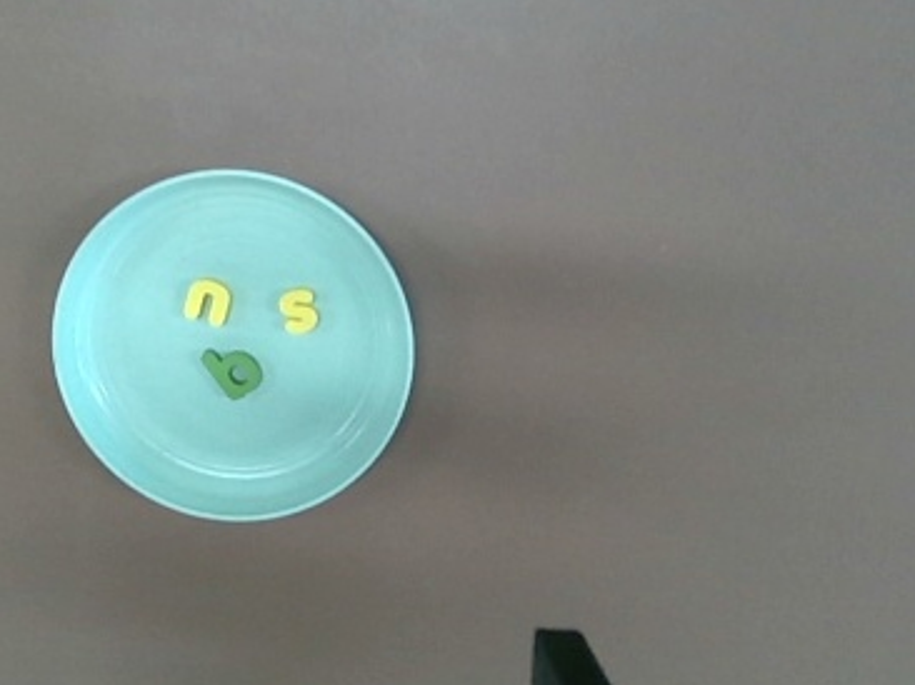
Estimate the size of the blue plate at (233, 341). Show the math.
Physical size ≈ 19.7 cm
Edges: (53, 345), (411, 345)
Apparent size = 411 - 53 = 358 px
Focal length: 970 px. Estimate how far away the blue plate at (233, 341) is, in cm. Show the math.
Distance = focal length * physical size / apparent size = 970 * 19.7 / 358 = 53.4 cm
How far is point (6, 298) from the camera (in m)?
0.556
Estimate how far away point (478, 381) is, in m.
0.548
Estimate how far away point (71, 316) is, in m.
0.535
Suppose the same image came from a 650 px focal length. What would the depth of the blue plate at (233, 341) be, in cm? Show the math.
Distance = focal length * physical size / apparent size = 650 * 19.7 / 358 = 35.8 cm
